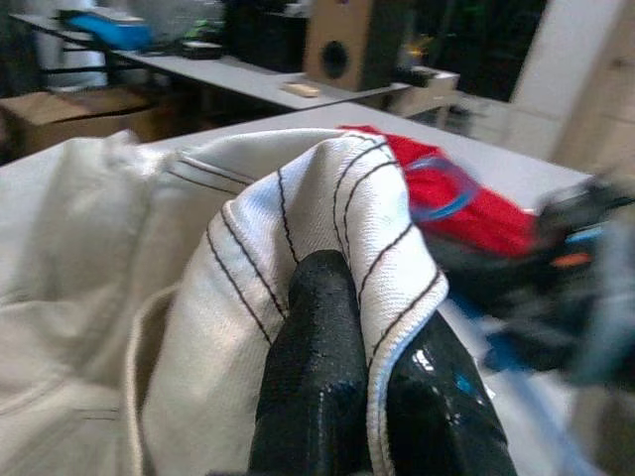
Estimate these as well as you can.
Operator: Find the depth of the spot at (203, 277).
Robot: About 10.0 cm.
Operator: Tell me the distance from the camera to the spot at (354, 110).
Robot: I'd say 97.8 cm.
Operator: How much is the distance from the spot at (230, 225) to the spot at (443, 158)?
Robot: Roughly 62.5 cm.
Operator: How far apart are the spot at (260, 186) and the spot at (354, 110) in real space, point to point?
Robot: Estimated: 92.8 cm.
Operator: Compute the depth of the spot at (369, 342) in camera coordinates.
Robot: About 6.1 cm from the camera.
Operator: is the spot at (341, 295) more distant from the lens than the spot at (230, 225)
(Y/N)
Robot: N
